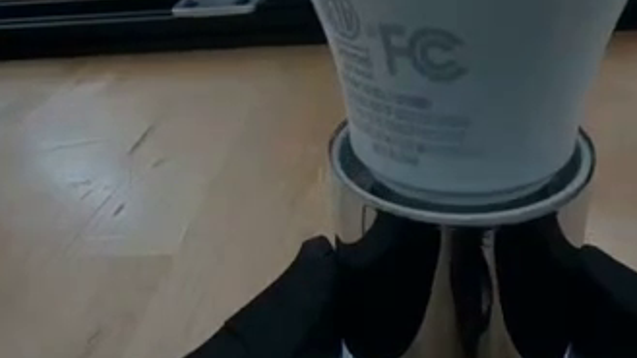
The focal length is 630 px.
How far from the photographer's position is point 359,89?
7.5 centimetres

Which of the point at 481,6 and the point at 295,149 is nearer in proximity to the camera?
the point at 481,6

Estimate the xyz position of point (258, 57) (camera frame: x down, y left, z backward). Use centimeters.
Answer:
(-6.7, 3.2, -35.2)

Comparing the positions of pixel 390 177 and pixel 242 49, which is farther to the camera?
pixel 242 49

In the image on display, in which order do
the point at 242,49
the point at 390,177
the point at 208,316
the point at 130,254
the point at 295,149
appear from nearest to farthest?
the point at 390,177 → the point at 208,316 → the point at 130,254 → the point at 295,149 → the point at 242,49

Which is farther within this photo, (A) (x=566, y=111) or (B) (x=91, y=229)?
(B) (x=91, y=229)

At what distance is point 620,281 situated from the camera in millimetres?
84

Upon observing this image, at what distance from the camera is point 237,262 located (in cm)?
20.1

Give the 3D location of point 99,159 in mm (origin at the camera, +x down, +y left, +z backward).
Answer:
(-8, 89, -272)

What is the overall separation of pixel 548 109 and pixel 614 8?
1.3 cm

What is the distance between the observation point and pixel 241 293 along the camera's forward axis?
188 mm

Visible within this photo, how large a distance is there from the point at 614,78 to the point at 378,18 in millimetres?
268

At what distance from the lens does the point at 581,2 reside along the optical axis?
2.38 inches

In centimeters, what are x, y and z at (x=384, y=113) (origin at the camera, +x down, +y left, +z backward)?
(-0.8, -0.8, -7.4)

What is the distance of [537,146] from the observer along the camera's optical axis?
0.073 metres

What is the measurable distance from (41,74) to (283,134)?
0.171 metres

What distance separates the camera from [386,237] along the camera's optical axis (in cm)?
8.1

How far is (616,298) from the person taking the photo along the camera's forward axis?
0.079 m

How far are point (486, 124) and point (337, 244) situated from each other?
0.033m

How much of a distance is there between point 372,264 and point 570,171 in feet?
0.096

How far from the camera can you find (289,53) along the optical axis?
35.2 cm

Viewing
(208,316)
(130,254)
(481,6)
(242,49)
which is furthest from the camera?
(242,49)

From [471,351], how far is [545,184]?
0.026 meters
